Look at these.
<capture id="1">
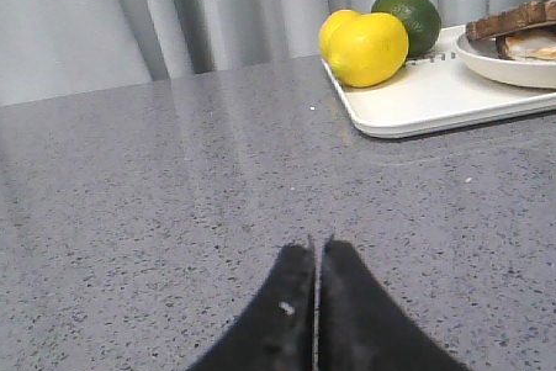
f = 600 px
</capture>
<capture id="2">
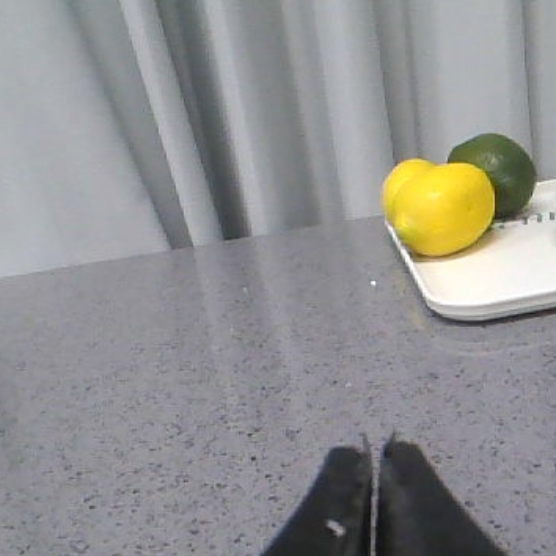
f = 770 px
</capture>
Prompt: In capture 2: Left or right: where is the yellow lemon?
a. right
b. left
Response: a

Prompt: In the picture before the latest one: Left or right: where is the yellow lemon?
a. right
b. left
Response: a

